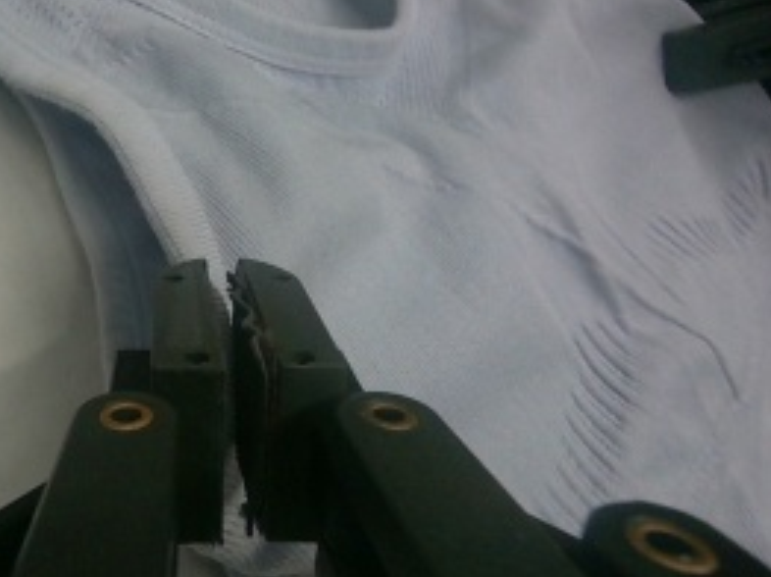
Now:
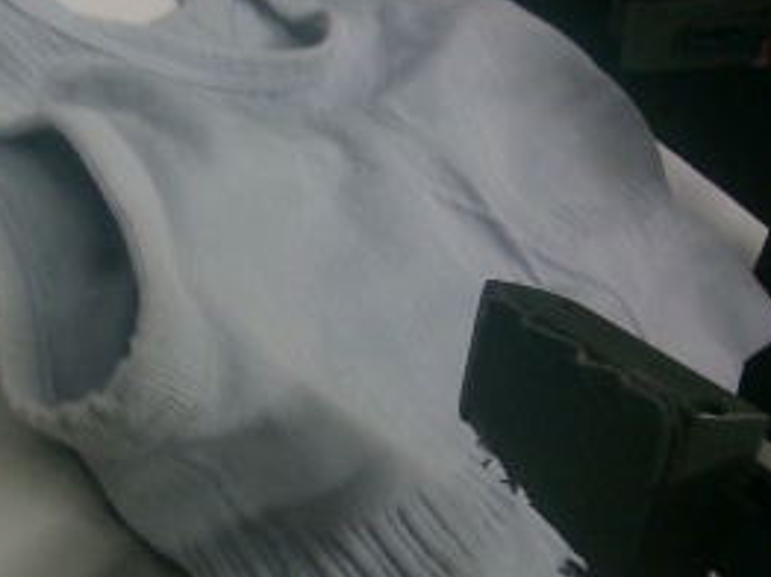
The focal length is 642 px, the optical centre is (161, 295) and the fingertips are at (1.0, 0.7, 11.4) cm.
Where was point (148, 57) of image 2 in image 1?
[209, 24]
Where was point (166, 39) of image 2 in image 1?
[232, 3]
